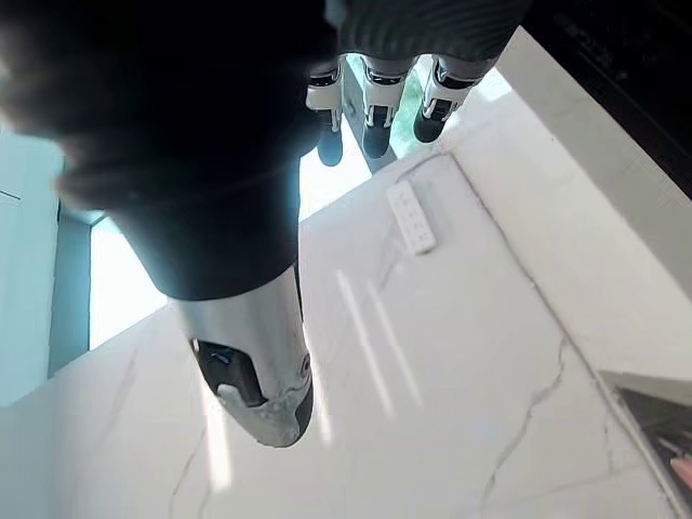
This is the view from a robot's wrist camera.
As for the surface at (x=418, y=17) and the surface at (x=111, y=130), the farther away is the surface at (x=418, y=17).
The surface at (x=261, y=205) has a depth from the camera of 2.3 inches.
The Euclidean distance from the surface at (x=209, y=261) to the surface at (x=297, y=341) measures 1.3 inches.
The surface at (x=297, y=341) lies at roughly 3.2 inches from the camera.
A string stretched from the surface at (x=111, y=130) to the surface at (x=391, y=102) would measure 5.4 inches.
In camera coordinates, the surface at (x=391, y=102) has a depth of 6.1 inches.
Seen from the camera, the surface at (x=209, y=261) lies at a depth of 2.4 inches.
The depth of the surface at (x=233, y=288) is 2.6 inches.
